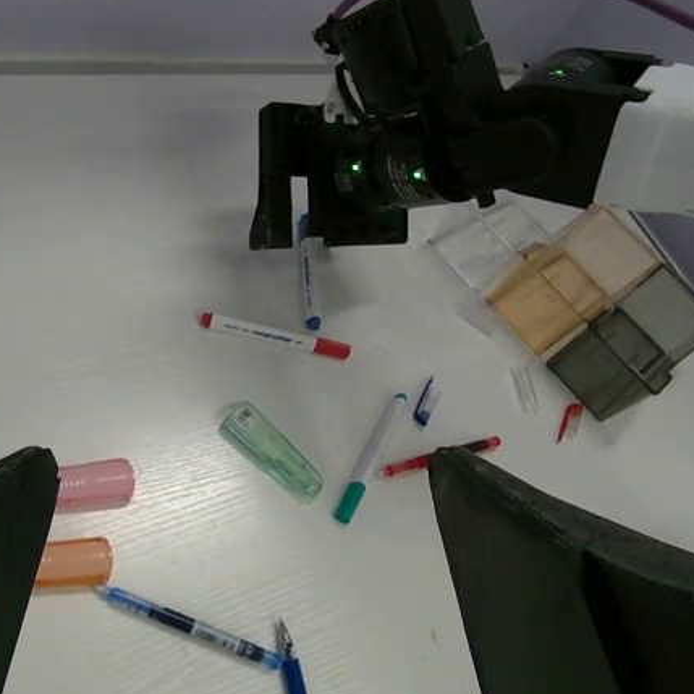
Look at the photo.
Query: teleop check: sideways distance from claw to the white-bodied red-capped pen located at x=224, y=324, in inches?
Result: 1in to the left
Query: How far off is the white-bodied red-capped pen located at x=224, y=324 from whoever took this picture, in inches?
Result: 19in
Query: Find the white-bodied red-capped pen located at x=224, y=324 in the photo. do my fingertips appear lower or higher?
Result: lower
